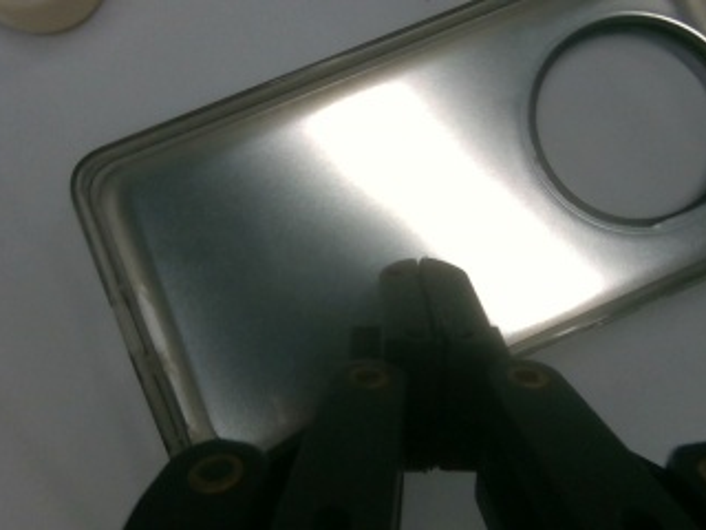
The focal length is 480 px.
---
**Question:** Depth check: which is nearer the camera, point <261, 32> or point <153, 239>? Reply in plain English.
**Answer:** Point <153, 239> is in front.

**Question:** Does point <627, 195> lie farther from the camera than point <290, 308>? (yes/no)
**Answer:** Yes

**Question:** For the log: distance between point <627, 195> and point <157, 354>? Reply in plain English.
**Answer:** About 0.12 m, straight-line.

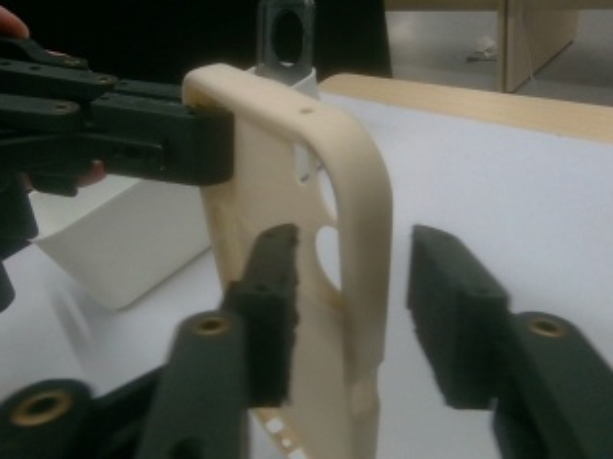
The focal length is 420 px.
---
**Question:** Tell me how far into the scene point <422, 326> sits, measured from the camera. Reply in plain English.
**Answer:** 0.09 m.

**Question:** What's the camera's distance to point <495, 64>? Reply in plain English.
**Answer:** Point <495, 64> sits about 2.03 m away.

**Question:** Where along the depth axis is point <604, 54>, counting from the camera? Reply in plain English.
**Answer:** It's 1.81 m away.

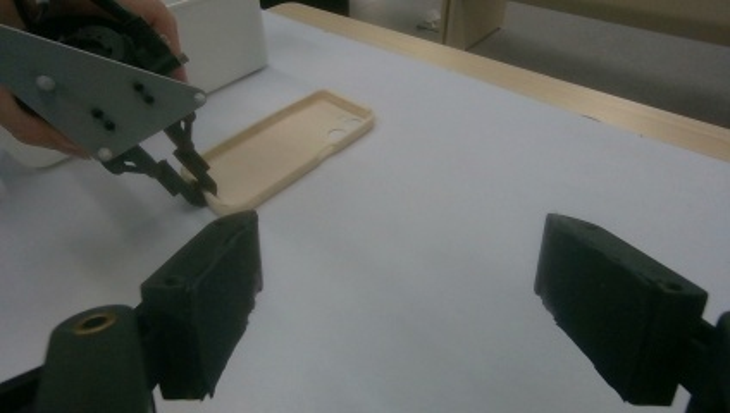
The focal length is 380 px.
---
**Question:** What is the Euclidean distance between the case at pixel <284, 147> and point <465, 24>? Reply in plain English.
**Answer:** Around 1.86 m, point to point.

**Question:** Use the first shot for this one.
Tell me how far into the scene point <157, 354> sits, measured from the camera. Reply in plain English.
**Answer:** About 0.10 m.

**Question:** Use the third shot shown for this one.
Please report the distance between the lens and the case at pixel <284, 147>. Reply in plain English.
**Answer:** 0.34 m or so.

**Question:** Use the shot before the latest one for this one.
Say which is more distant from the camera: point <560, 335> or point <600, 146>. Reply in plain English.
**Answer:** Farther: point <600, 146>

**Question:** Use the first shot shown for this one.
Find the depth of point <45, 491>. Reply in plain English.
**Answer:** Close to 0.12 m.

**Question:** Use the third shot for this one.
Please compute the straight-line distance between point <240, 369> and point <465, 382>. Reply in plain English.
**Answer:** It's about 0.12 m.

